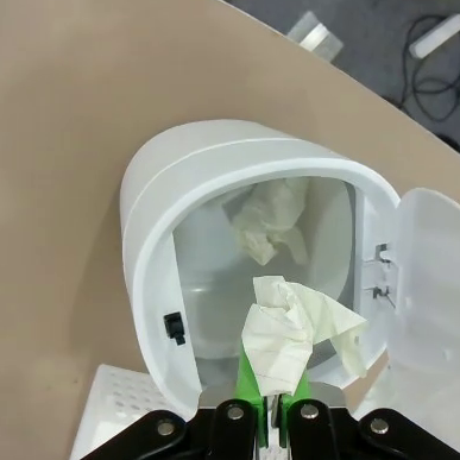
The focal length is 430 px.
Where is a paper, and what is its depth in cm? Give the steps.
Pixel: (268, 215)
Endpoints: (232, 221), (297, 221)
Apparent size = 297 - 232 = 65 px
Real size ≈ 4.6 cm
Depth = focal length × real size / apparent size = 430 × 4.6 / 65 = 30.4 cm
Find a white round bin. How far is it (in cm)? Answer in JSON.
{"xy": [189, 239], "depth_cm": 29.8}
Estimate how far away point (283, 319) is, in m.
0.137
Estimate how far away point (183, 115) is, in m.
0.272
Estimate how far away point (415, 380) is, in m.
0.180
